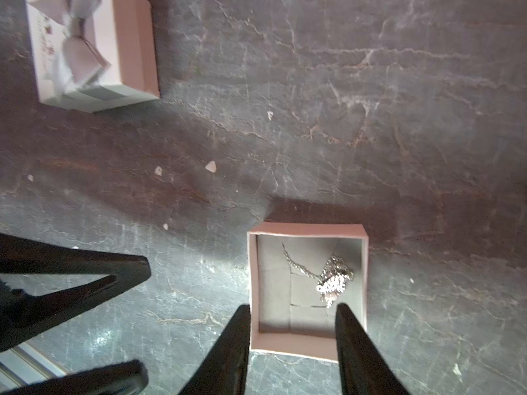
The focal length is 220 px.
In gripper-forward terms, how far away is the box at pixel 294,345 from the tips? about 27mm
